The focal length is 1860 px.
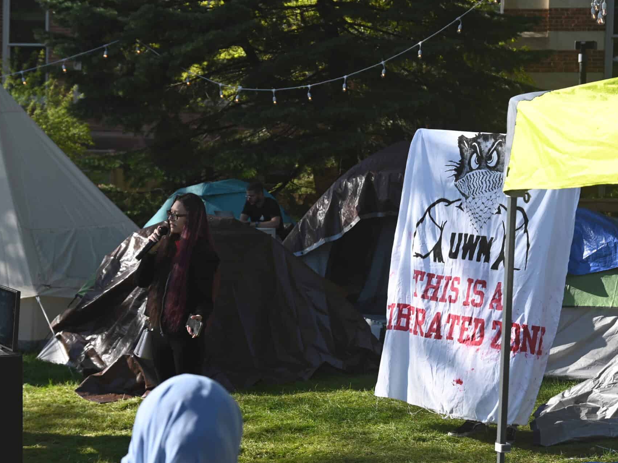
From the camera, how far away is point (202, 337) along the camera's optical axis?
11873 mm

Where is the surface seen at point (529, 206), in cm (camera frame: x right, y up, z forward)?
(134, 15, 1132)

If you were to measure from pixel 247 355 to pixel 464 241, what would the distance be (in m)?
4.92

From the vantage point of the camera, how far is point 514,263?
9714 millimetres

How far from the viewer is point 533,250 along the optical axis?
1125cm

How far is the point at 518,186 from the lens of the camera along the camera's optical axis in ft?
26.3

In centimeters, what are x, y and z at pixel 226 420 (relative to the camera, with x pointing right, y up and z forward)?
(-17, -38, 377)

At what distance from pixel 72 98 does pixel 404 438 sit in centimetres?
2331

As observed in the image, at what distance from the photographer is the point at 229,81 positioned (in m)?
28.7

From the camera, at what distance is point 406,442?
12.8 meters

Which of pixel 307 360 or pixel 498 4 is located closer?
pixel 307 360

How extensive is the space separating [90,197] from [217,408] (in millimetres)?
17312

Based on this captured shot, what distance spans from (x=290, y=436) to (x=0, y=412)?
5287 millimetres

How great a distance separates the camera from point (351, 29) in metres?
29.0

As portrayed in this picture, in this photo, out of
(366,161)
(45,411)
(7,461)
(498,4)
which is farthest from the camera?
(498,4)

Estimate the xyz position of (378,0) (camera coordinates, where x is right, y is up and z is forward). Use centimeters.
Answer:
(106, 354, 2843)

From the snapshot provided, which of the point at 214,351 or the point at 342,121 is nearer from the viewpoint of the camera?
the point at 214,351

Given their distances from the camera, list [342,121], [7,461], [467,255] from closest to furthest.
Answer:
[7,461] → [467,255] → [342,121]

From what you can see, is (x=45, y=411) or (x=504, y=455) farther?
(x=45, y=411)

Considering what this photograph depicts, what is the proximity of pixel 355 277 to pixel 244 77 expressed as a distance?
6981 mm

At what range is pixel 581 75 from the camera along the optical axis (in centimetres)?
3021

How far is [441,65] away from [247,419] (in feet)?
48.1

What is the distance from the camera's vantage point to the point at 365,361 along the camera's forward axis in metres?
17.5
